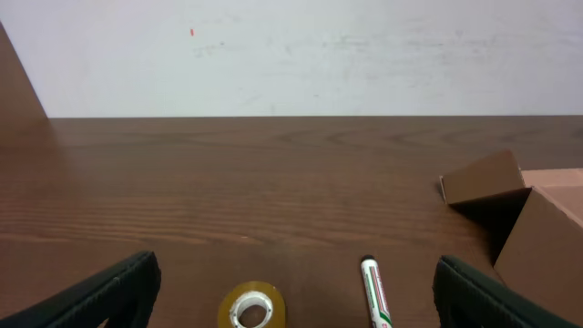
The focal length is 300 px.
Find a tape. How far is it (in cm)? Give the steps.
Pixel: (253, 292)
Endpoints: (220, 304), (284, 304)
Span in the image = 284 - 220 = 64 px
Actual span ≈ 5.3 cm
Distance from the camera = focal length * actual span / span in the image = 300 * 5.3 / 64 = 24.8 cm
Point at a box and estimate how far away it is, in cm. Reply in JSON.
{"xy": [539, 261], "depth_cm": 22.4}
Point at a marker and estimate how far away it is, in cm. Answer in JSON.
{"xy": [369, 265], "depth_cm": 27.6}
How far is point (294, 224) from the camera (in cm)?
34.8
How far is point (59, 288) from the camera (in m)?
0.28
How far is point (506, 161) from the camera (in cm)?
26.7
